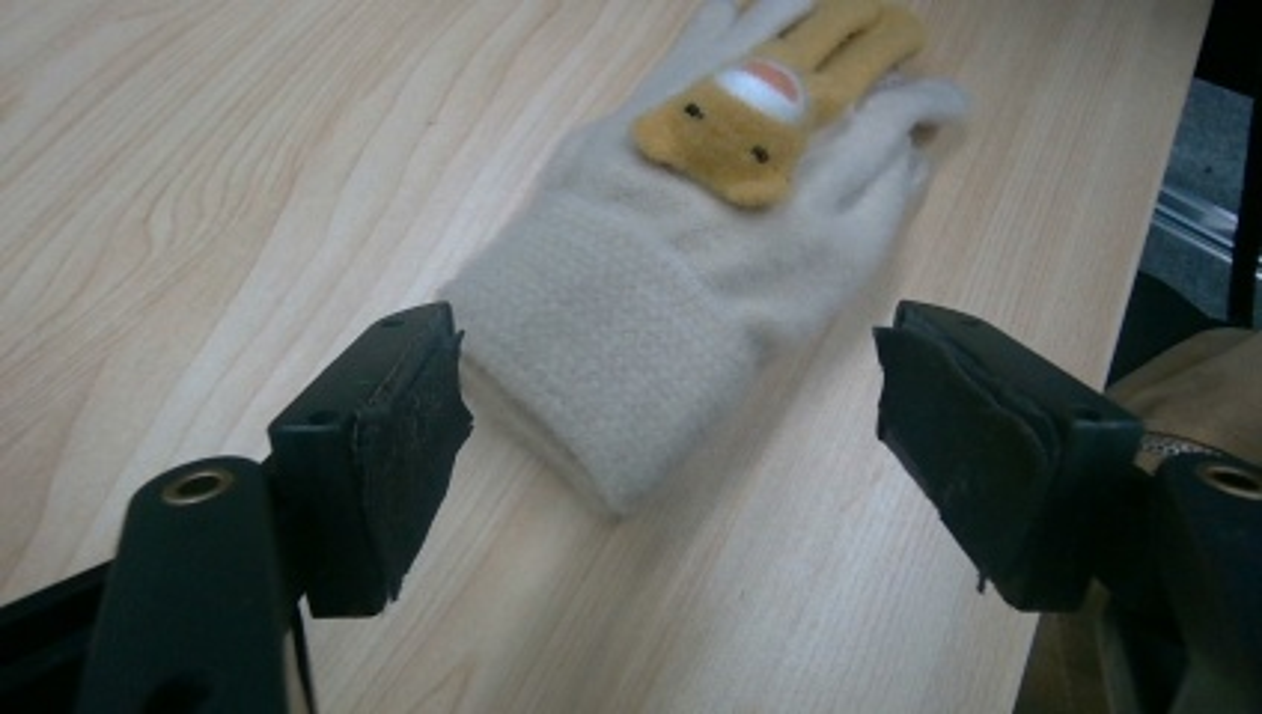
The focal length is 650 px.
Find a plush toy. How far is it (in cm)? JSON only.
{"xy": [730, 129], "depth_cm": 15.6}
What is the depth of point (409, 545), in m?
0.082
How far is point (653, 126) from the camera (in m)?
0.161
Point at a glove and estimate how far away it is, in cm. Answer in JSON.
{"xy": [641, 290], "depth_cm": 16.6}
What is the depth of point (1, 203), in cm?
19.9
